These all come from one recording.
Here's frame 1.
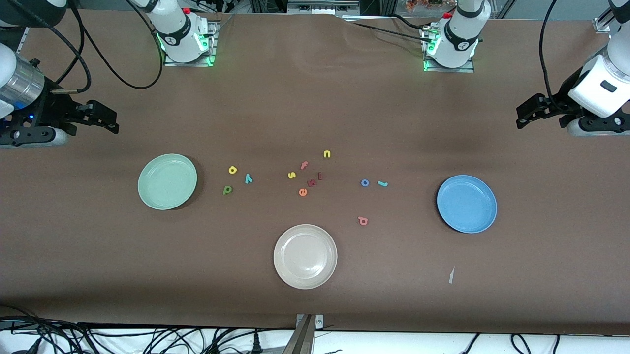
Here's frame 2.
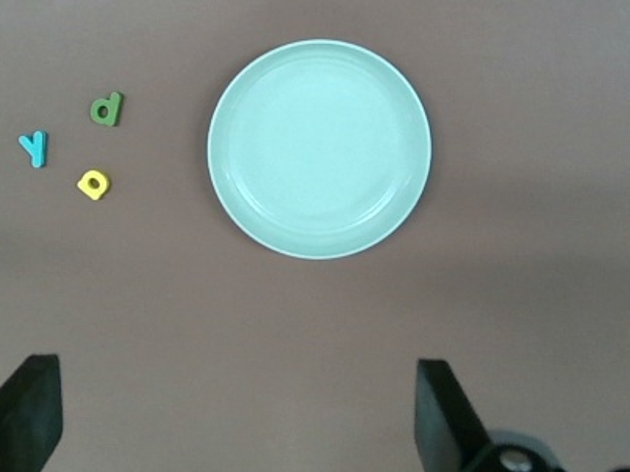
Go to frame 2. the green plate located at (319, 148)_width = 20.1 centimetres.
